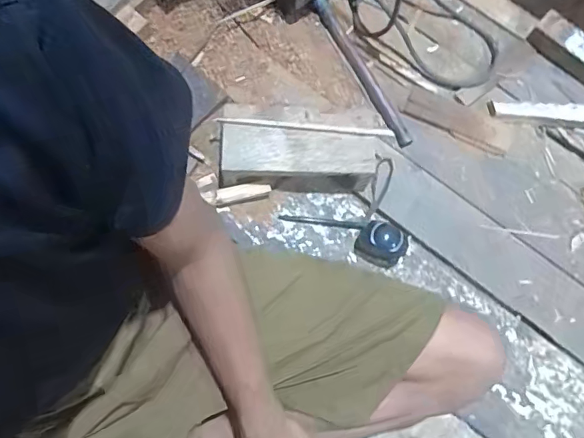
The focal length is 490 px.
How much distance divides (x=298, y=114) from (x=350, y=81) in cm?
15.4

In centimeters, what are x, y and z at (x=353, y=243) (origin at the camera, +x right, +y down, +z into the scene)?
(9.4, 3.8, 75.0)

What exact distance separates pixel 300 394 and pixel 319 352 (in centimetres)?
5.4

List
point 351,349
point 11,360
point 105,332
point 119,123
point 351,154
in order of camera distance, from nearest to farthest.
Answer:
point 119,123, point 11,360, point 105,332, point 351,349, point 351,154

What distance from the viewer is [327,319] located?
20.83 inches

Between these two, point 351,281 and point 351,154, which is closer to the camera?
point 351,281

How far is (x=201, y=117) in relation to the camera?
0.762 meters

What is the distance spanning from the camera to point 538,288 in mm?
739

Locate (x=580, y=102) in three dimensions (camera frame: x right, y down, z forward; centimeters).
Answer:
(49.5, -20.0, 83.4)

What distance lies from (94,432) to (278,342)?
20.4 centimetres

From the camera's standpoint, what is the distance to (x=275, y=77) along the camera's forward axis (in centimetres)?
80.5

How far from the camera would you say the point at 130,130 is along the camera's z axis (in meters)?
0.247

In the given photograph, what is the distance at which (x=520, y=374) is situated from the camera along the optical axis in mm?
715

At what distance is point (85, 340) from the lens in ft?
1.512

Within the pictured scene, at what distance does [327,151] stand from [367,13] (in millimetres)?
332

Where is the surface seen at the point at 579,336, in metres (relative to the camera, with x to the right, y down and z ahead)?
(0.434, 0.177, 0.732)

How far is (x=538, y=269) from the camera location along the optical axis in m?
0.753

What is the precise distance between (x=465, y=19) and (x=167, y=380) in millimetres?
784

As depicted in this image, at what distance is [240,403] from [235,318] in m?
0.095

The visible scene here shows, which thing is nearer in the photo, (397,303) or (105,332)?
(105,332)

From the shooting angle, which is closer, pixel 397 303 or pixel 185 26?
pixel 397 303

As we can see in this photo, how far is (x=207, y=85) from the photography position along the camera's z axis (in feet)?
2.556

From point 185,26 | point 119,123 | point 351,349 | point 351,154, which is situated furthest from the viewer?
point 185,26
